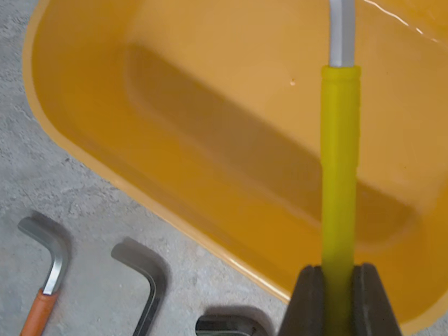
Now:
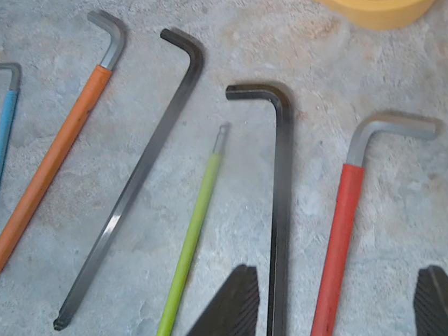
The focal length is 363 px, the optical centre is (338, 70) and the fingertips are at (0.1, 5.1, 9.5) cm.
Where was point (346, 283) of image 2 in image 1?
out of view
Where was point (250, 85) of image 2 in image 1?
[224, 320]
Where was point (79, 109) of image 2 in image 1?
out of view
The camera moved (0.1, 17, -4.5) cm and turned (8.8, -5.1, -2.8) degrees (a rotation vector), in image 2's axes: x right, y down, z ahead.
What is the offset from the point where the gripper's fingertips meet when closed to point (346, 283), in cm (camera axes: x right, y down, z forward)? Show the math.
Same point in image 1: out of view, so can't triangulate
Estimated depth ≈ 22.6 cm
Right of the camera ≈ 0.6 cm
Down from the camera ≈ 12.3 cm
Offset = (right, down, depth) - fingertips = (0.6, 12.3, 22.6) - (0.1, 5.1, 9.5) = (0.5, 7.2, 13.1) cm
If I closed now, would that point be between the fingertips? no
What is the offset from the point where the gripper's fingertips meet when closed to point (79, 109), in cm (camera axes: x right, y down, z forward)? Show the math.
Same point in image 1: out of view, so can't triangulate
Estimated depth ≈ 27.7 cm
Right of the camera ≈ -19.7 cm
Down from the camera ≈ 2.8 cm
Offset = (right, down, depth) - fingertips = (-19.7, 2.8, 27.7) - (0.1, 5.1, 9.5) = (-19.8, -2.3, 18.2) cm
If I closed now, would that point be between the fingertips? no
